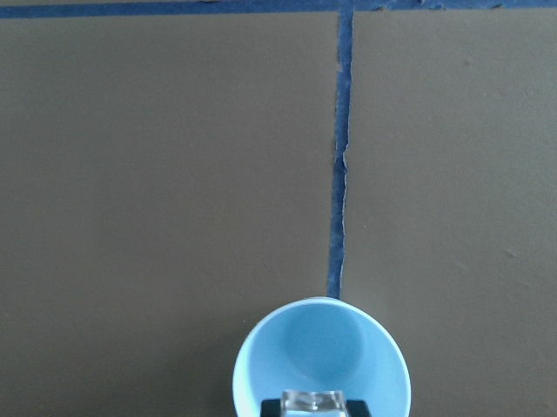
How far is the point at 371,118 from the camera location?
0.264 meters

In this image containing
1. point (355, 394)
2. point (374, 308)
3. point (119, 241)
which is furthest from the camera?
point (119, 241)

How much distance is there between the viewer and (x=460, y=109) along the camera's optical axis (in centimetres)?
25.8

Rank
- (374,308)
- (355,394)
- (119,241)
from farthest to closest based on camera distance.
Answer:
1. (119,241)
2. (374,308)
3. (355,394)

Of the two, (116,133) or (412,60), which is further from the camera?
(116,133)

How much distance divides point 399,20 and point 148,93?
0.179 meters

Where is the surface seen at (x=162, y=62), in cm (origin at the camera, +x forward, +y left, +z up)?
(28.4, 8.3, 10.3)

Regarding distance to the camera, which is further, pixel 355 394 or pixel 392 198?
pixel 392 198

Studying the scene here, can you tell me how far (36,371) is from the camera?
278 millimetres

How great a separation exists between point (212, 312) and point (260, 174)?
98 millimetres

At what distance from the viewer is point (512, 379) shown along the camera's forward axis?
0.244m

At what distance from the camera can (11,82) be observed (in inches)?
11.66

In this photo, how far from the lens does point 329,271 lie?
0.855 feet

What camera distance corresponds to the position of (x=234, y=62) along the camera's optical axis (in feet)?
0.912

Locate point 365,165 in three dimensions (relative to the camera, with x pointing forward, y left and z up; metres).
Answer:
(0.263, -0.056, 0.027)

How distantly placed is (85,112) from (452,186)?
257mm

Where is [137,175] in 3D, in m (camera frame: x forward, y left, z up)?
(0.280, 0.099, 0.022)

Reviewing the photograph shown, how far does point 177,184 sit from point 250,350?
0.432 ft

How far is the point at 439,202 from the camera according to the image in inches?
10.07

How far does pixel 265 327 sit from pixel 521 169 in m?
0.186

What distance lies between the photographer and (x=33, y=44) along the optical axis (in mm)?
297

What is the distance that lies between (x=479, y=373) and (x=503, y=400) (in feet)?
0.069

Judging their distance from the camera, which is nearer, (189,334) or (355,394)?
(355,394)
